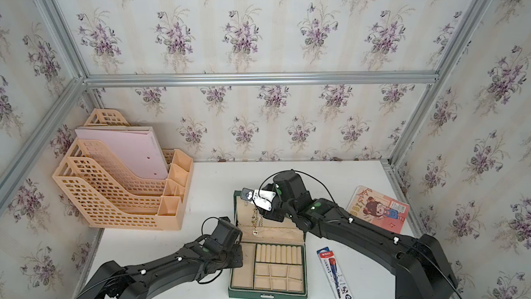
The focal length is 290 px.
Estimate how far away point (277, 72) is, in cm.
98.7
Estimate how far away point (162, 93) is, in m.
1.038
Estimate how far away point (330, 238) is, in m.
0.612
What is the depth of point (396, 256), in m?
0.482
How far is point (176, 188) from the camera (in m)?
1.054
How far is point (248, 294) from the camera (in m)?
0.826
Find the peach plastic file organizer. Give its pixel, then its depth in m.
(93, 180), 0.953 m
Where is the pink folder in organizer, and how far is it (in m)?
(141, 156), 0.970 m
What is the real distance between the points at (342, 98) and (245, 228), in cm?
60.5
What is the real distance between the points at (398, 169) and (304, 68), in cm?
63.8
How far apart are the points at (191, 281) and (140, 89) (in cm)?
73.8
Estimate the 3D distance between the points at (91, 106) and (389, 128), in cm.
114.5
